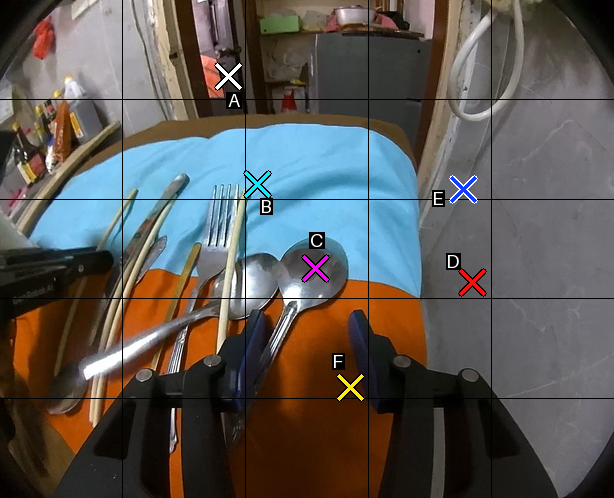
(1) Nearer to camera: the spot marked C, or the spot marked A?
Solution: Should be the spot marked C.
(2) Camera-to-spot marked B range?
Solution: That's 168 millimetres.
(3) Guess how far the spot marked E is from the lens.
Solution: The spot marked E sits about 600 millimetres away.
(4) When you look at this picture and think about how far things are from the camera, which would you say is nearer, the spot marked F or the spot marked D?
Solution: Going with the spot marked F.
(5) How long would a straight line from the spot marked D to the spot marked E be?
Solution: roughly 292 millimetres
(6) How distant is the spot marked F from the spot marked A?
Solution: They're about 1341 millimetres apart.
